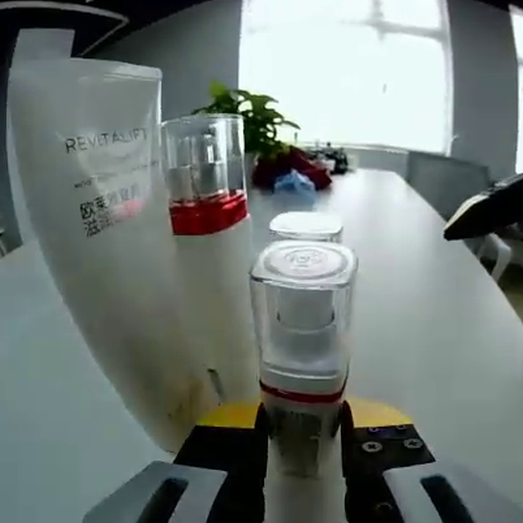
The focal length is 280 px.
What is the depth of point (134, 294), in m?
0.07
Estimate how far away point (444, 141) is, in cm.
172.1
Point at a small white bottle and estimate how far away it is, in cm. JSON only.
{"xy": [301, 279], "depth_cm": 7.2}
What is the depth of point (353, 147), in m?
1.90
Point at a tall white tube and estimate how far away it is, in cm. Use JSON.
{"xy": [125, 259], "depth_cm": 6.4}
